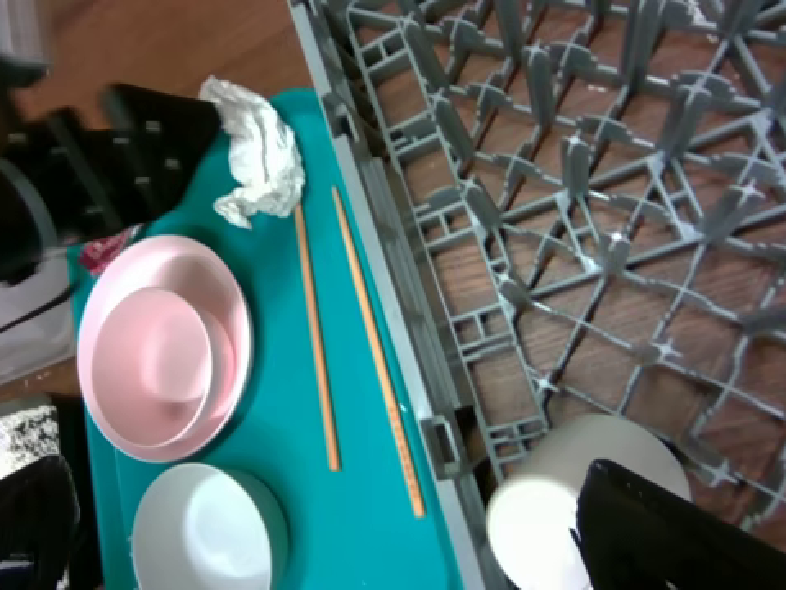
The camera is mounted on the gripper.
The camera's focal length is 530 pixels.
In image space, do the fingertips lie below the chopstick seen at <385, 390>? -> yes
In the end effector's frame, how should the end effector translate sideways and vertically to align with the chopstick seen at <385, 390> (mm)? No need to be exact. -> 40 to the right, then 142 down
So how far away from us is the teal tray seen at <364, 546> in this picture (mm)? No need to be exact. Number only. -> 363
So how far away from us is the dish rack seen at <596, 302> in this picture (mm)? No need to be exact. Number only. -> 313
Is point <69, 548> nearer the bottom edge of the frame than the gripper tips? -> yes
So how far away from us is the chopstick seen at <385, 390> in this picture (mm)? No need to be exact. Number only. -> 366
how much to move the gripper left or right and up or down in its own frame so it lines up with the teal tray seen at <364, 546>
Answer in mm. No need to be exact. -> 26 to the right, then 237 down
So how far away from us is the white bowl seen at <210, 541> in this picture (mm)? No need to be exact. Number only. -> 414
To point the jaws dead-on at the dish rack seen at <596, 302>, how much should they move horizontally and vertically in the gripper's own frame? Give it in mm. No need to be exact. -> 160 to the right, then 64 down
